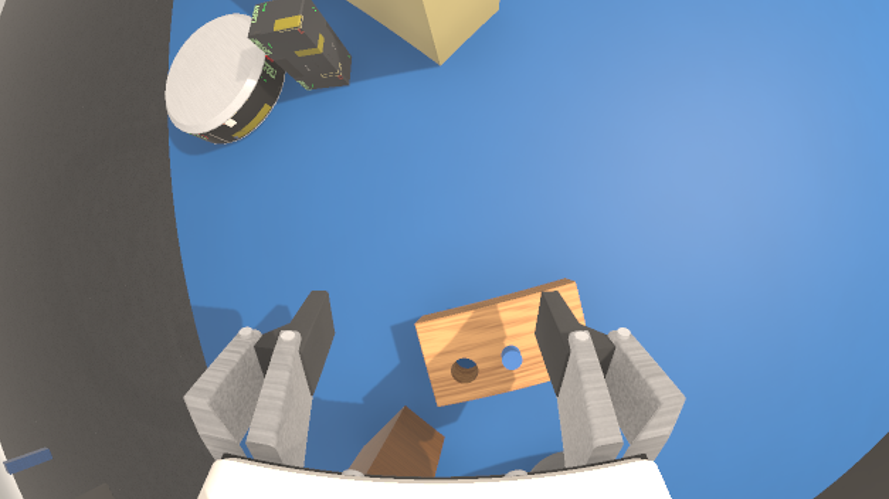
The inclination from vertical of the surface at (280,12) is 90°.
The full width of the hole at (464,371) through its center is 0.5 in.
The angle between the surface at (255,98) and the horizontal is 89°.
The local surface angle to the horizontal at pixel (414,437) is 90°.
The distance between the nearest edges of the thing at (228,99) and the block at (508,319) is 6.1 in.
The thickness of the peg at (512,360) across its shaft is 0.4 in.
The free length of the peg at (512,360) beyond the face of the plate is 0.4 in.
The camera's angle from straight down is 6°.
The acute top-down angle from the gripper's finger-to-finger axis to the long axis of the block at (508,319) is 15°.
